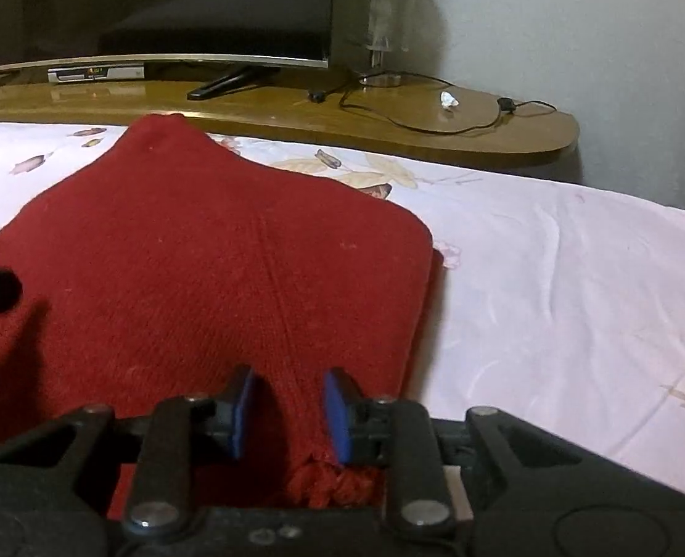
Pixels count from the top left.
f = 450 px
How long would a straight line from the surface at (178, 49) to the wooden TV stand at (427, 119) be? A rough figure will do. Spell it out. -> fifty centimetres
Camera-wise, the wooden TV stand at (427, 119) or the white flowered bedsheet at (581, 275), which is closer? -> the white flowered bedsheet
For this image, determine the depth of the surface at (451, 108). A rough figure will do. Spell it out. -> eighty-one centimetres
So how far away from us is the surface at (411, 498) in this picture? A rough figure will do. Spell it out. -> six centimetres
depth from camera for the surface at (95, 84)
A rough figure will do. Spell it out. -> eighty-five centimetres
